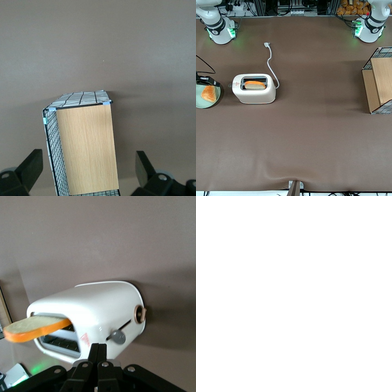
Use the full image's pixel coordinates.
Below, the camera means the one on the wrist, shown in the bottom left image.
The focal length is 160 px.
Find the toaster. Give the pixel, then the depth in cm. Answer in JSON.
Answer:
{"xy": [100, 310], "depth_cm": 24.6}

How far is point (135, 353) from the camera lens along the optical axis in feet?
1.302

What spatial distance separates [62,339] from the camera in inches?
13.69

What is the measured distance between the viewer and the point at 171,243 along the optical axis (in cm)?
27.4

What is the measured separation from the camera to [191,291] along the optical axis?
10.78 inches

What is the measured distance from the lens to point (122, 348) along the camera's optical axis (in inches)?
10.70

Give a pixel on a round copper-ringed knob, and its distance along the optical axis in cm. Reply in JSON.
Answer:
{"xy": [139, 313], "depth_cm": 30.9}

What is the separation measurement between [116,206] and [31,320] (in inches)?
11.34

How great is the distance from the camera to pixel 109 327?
0.246m

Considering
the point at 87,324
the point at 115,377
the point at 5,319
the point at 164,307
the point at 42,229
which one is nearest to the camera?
the point at 115,377

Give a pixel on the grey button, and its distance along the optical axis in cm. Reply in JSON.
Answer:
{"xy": [118, 337], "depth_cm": 23.5}

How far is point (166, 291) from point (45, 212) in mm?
406

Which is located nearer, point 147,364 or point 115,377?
point 115,377

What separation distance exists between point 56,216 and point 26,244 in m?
0.195

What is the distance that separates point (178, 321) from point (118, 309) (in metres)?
0.134

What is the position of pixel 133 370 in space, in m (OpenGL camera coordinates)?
(0.023, -0.049, -0.098)

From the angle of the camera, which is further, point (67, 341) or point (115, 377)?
point (67, 341)

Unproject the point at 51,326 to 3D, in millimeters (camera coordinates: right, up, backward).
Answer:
(-79, -56, -275)

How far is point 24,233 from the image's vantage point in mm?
569

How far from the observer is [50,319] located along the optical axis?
0.298 m
